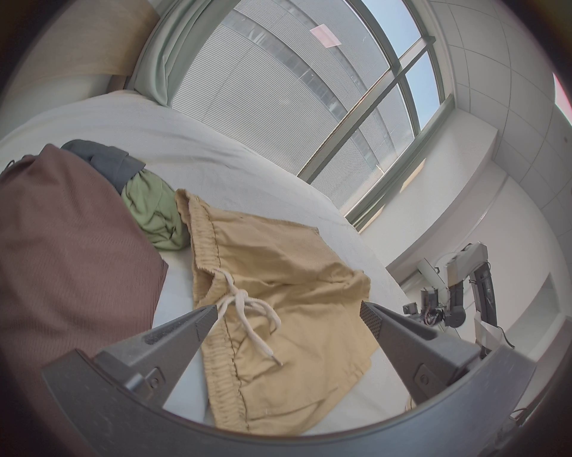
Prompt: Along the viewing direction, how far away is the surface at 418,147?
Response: 142.0 cm.

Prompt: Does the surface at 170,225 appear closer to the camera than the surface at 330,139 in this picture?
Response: Yes.

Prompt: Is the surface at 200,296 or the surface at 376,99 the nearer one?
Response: The surface at 200,296.

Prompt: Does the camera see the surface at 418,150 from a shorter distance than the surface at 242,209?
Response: No.

